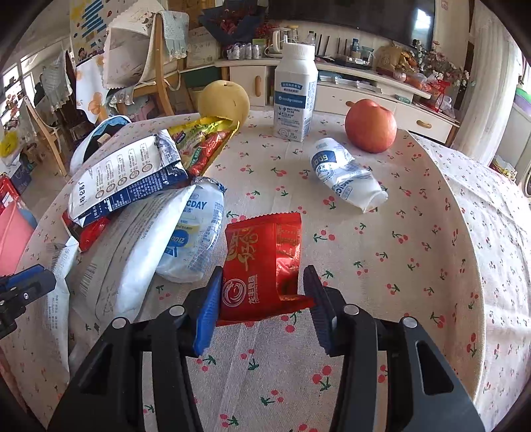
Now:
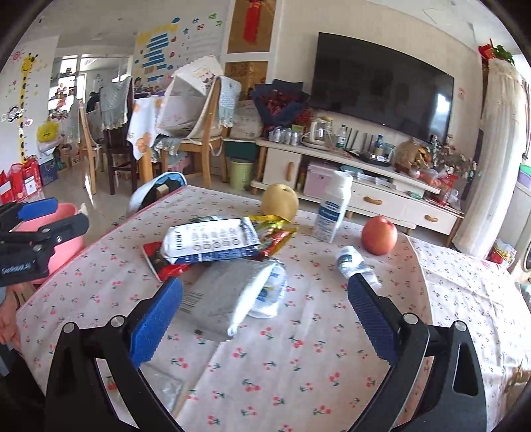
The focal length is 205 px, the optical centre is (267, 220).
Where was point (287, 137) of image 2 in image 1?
[248, 51]
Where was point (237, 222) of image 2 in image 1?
[151, 139]
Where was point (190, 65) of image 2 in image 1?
[125, 13]
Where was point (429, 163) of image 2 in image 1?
[415, 67]
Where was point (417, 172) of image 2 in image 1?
[403, 75]
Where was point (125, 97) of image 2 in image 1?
[64, 70]
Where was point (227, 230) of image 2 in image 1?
[138, 155]
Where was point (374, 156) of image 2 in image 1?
[351, 59]
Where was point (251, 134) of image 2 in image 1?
[208, 59]
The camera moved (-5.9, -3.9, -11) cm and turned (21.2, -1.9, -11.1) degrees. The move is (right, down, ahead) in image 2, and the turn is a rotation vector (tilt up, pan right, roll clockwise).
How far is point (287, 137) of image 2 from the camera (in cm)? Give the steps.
Same point in image 1: (248, 51)
Lens distortion: too large to triangulate
Depth by eye ≈ 134.2 cm
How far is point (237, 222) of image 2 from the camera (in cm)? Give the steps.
Same point in image 1: (151, 139)
Lens distortion: too large to triangulate
Depth by eye ≈ 31.6 cm
